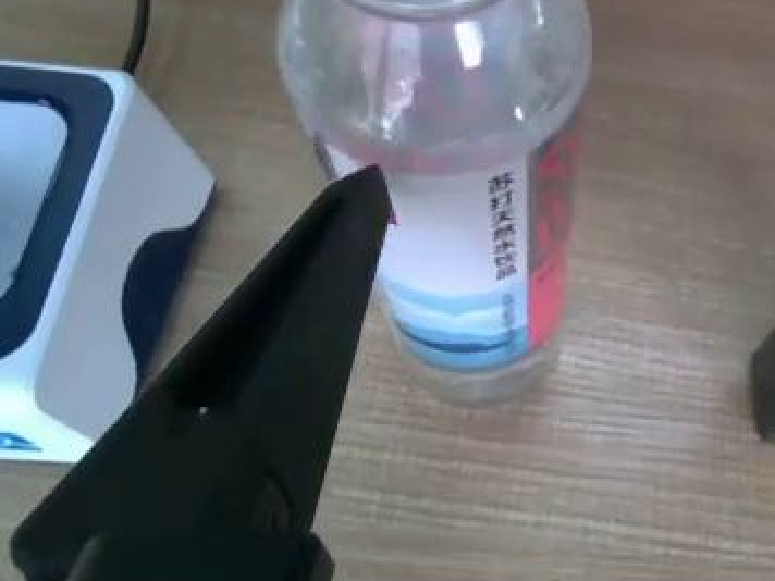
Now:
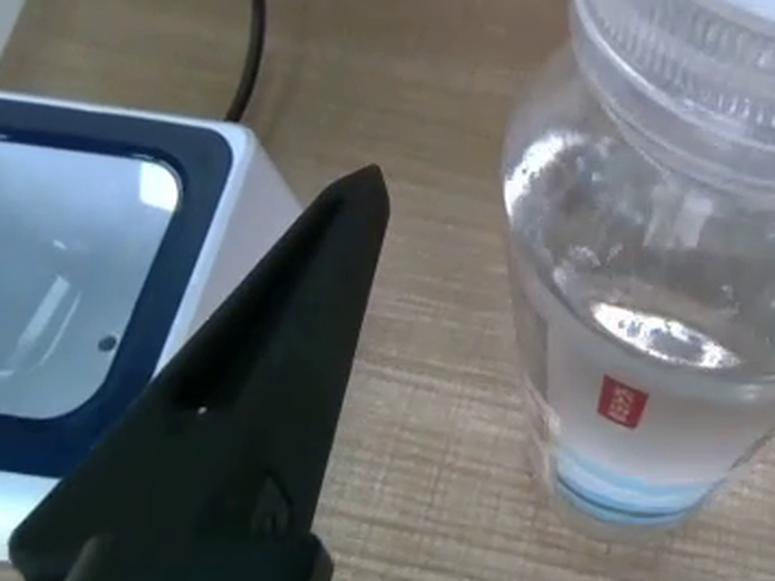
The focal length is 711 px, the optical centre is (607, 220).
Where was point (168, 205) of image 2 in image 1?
[57, 141]
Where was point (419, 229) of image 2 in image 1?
[301, 166]
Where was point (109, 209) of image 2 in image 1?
[4, 147]
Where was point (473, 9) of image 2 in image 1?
out of view
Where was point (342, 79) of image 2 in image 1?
[228, 39]
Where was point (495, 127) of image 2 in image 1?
hidden
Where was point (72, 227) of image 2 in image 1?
out of view
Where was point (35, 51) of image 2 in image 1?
out of view
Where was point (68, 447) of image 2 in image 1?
out of view
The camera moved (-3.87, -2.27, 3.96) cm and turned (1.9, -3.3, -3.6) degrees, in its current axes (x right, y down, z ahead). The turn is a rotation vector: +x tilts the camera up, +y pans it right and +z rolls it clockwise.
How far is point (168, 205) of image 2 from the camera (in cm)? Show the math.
Match in image 1: (57, 141)
Lens distortion: too large to triangulate
Depth by eye ~ 18.0 cm
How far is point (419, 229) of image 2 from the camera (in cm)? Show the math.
Match in image 1: (301, 166)
Lens distortion: small
Without the rotation = (301, 166) rotated by (-1.9, 3.3, 3.6) degrees = (352, 173)
Parallax in x = 352 - 419 = -67 px
Pixels from centre = 352 - 607 = -255 px
Depth = (focal length * move right - pixels from centre * move ahead) / parallax = (711 * (-3.87) - (-255) * 3.96) / (-67) = (-2751.57 - (-1009.8)) / (-67) = -1741.77 / (-67) = 26.0 cm
